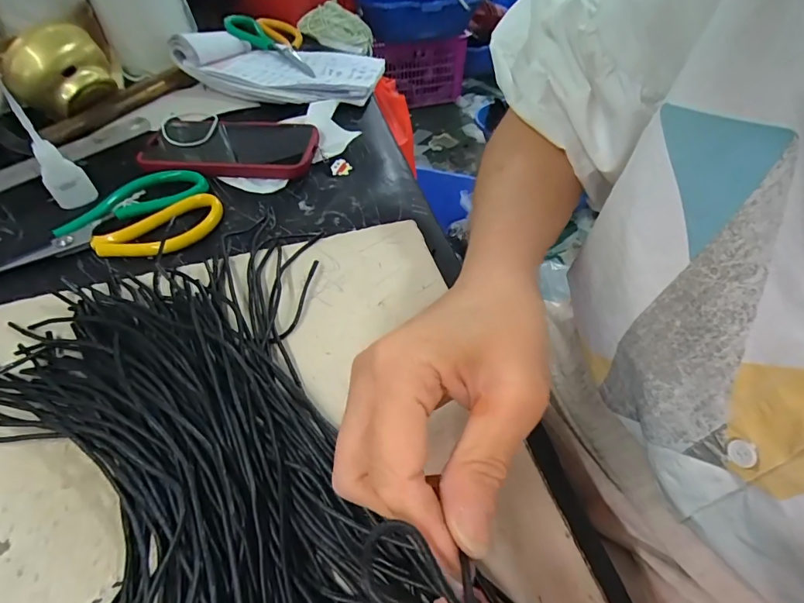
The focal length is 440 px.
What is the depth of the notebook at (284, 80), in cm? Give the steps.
Opposite edges: (167, 43), (378, 81)
Real span parallel to the image plane: about 25.6 cm
Span in the image = sqrt((378 - 167)^2 + (81 - 43)^2) = 214 px
Distance from the camera = focal length * real span / span in the image = 440 * 25.6 / 214 = 52.6 cm
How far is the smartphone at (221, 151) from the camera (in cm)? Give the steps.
Opposite edges: (138, 152), (314, 156)
Real span parallel to the image plane: about 17.6 cm
Span in the image = sqrt((314 - 138)^2 + (156 - 152)^2) = 176 px
Distance from the camera = focal length * real span / span in the image = 440 * 17.6 / 176 = 44.0 cm
